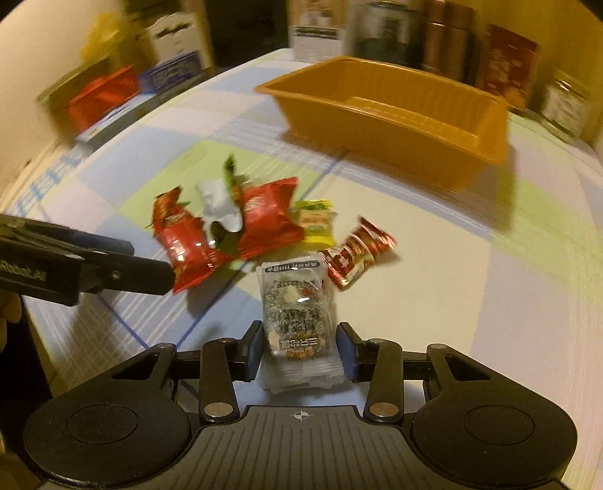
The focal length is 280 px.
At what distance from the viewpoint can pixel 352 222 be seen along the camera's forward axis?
228 mm

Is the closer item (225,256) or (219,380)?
(219,380)

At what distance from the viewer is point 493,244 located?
0.21m

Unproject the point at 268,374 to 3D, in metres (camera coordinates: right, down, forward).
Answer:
(-0.016, 0.055, 0.129)

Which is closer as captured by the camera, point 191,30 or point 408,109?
point 408,109

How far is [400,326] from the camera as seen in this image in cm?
17.2

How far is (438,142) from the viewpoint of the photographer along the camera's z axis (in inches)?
8.00

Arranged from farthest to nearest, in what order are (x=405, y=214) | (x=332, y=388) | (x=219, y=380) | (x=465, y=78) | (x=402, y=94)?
(x=465, y=78)
(x=402, y=94)
(x=405, y=214)
(x=332, y=388)
(x=219, y=380)

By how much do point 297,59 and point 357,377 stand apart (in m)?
0.66

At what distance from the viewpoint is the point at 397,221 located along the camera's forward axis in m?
0.23

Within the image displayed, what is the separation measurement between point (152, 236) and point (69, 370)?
14.2 cm

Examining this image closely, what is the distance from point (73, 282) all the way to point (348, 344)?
111 millimetres

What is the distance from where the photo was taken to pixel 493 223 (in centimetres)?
22.1

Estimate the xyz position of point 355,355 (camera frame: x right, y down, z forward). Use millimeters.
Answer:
(19, 33, 95)

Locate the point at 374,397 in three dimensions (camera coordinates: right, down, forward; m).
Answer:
(0.018, 0.034, 0.063)

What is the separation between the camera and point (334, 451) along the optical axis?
0.05 m

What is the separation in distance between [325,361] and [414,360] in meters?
0.05

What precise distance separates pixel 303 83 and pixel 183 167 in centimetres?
18.9

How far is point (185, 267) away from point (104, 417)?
14.2cm

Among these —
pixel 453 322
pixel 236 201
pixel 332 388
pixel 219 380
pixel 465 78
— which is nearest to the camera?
pixel 219 380

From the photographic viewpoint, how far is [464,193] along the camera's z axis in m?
0.24

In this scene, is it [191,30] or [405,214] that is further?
[191,30]

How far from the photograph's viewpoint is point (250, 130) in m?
0.33
